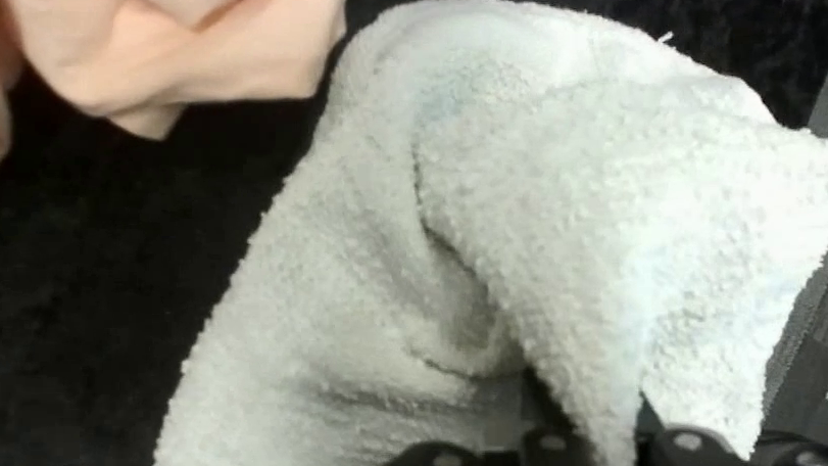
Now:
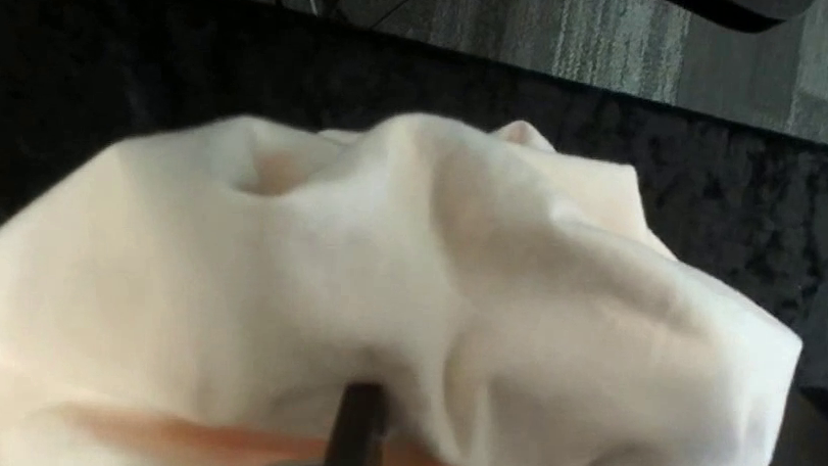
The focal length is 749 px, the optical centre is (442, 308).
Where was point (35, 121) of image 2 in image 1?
out of view
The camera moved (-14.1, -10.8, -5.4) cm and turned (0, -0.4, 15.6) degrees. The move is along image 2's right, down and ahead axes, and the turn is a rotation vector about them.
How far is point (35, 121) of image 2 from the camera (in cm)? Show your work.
In image 1: out of view, so can't triangulate
Estimated depth ~ 20.4 cm
